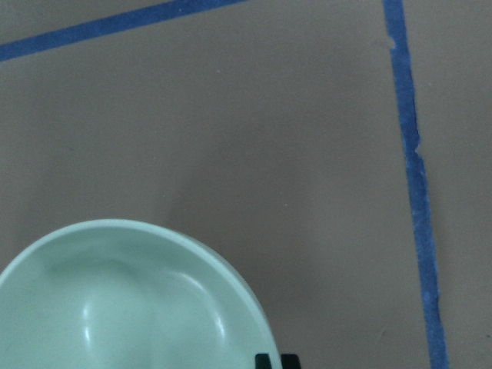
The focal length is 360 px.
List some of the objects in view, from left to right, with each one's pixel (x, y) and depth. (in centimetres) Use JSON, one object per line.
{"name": "blue tape", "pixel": [110, 28], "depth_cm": 21.1}
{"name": "blue tape", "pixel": [434, 337], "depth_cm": 20.1}

